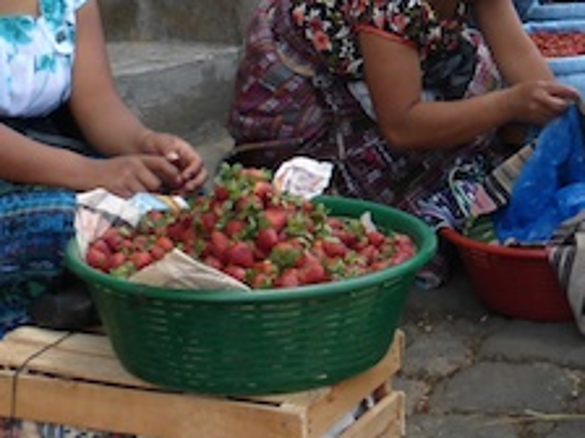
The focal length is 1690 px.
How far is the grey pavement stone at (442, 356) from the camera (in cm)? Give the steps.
Edge pixels: (404, 352), (471, 352)
Real size ≈ 16.2 cm
Size in the image = 471 - 404 = 67 px
Depth = focal length · real size / size in the image = 1690 · 16.2 / 67 = 408.6 cm
